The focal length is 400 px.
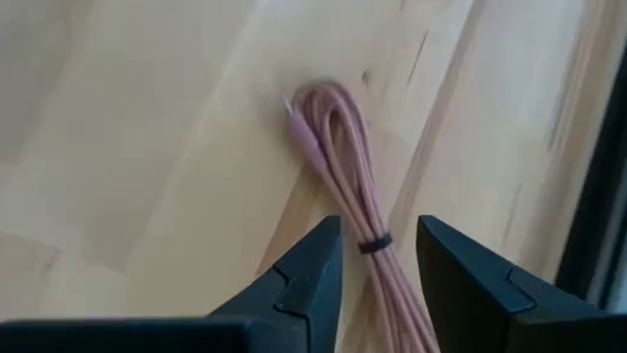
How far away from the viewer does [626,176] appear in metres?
0.188

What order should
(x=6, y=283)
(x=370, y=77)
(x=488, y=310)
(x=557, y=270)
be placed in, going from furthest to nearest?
(x=557, y=270)
(x=370, y=77)
(x=6, y=283)
(x=488, y=310)

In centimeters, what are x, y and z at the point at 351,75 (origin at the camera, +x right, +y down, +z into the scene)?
(1.7, -4.4, 17.0)

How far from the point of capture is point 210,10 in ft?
0.513

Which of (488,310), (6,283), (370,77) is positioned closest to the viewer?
(488,310)

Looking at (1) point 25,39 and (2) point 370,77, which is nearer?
(1) point 25,39

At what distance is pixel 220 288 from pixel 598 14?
0.243 metres

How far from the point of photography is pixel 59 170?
5.67 inches

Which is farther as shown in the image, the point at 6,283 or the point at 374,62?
the point at 374,62

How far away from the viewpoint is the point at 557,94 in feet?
0.648

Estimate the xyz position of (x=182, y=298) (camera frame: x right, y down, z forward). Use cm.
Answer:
(-4.8, 4.5, 15.3)

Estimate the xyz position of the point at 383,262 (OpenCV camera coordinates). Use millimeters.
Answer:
(29, 35, 164)

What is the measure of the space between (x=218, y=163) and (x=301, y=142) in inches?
1.31

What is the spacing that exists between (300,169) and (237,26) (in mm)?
62

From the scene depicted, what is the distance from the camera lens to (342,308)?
6.60 inches

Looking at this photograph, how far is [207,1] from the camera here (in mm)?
156

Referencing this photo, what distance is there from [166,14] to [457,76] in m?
0.129

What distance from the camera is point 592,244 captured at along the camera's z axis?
18.8 cm

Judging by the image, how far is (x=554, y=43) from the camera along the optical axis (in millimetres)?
197

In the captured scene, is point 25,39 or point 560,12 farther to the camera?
point 560,12

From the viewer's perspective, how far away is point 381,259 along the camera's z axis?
0.164 meters

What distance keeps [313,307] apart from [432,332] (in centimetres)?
12.7

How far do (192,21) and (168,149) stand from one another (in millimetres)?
50
